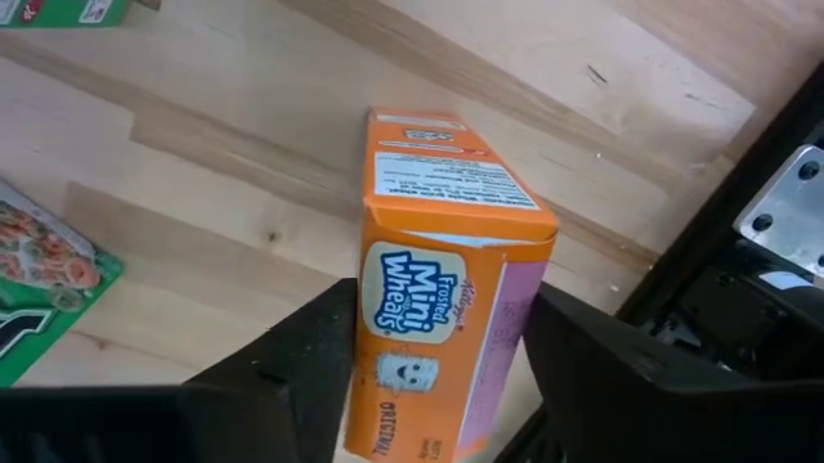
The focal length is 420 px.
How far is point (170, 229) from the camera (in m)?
0.215
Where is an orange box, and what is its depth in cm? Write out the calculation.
Pixel: (458, 225)
Opposite edges: (359, 283), (534, 296)
Span in the image = √((534 − 359)² + (296 − 283)²) = 175 px
True span ≈ 3.8 cm
Depth = focal length × true span / span in the image = 420 × 3.8 / 175 = 9.1 cm
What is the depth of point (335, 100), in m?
0.193
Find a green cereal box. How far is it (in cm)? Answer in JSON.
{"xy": [58, 272], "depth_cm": 18.0}
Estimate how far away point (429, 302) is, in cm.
9.0
